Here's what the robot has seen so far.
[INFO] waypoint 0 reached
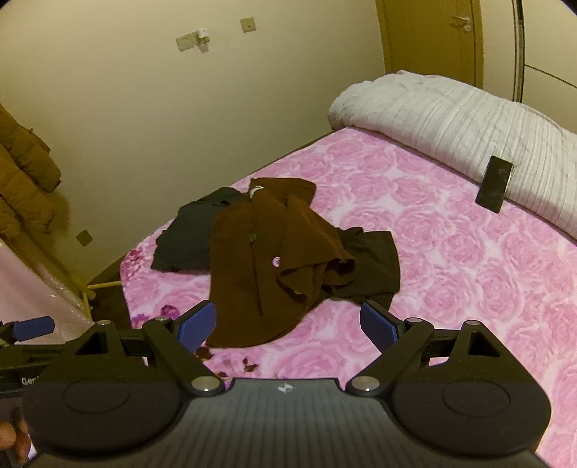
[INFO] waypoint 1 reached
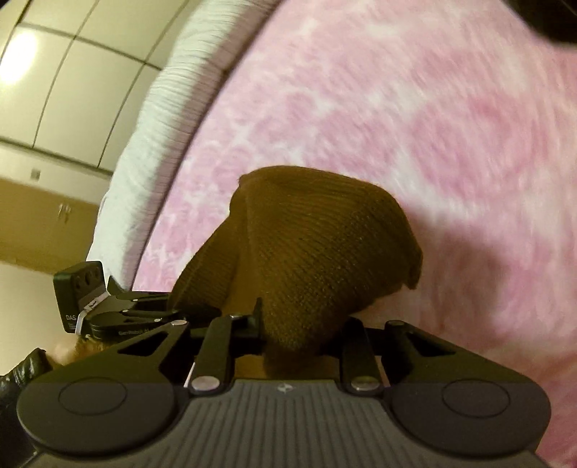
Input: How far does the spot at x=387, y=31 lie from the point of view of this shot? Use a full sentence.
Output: The range from the camera to the spot at x=387, y=31 is 0.268 meters.
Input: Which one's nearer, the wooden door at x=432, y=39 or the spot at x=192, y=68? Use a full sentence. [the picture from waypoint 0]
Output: Looking at the wooden door at x=432, y=39 and the spot at x=192, y=68, what sits nearer the lens is the spot at x=192, y=68.
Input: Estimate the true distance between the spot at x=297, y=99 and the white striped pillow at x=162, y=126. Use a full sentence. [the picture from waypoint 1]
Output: The distance of the spot at x=297, y=99 from the white striped pillow at x=162, y=126 is about 0.446 meters.
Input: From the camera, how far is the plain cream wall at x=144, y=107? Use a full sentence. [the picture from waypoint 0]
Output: The range from the camera to the plain cream wall at x=144, y=107 is 1.131 meters.
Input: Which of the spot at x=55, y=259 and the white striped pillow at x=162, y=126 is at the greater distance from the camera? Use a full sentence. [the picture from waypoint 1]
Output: Ranking the spot at x=55, y=259 and the white striped pillow at x=162, y=126 by depth, the farther comes out as the spot at x=55, y=259.
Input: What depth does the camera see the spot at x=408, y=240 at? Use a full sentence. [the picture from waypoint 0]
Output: By my estimate, the spot at x=408, y=240 is 0.558 meters from the camera.
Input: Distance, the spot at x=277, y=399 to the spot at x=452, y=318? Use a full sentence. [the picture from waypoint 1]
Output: distance from the spot at x=277, y=399 to the spot at x=452, y=318 is roughly 0.177 meters
